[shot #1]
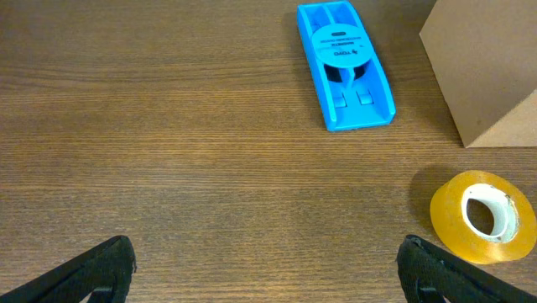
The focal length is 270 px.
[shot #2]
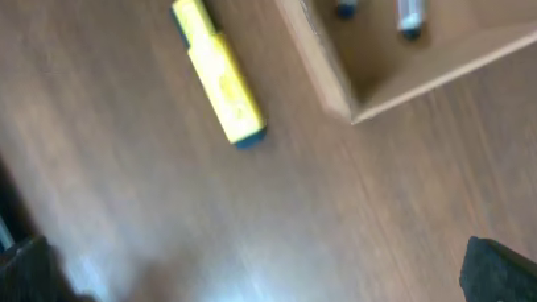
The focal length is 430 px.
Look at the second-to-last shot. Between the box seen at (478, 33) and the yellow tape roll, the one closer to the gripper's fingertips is the yellow tape roll.
